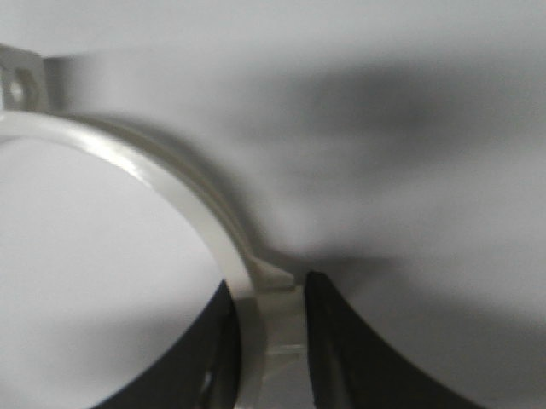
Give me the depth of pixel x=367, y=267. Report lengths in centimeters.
12.1

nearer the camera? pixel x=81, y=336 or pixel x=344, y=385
pixel x=344, y=385

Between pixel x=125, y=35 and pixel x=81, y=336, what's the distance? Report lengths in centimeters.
9.0

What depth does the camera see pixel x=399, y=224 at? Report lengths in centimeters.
11.9

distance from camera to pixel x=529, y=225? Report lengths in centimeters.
11.7

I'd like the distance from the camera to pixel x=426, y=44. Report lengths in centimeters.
11.3

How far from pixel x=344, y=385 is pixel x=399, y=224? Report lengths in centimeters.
6.2

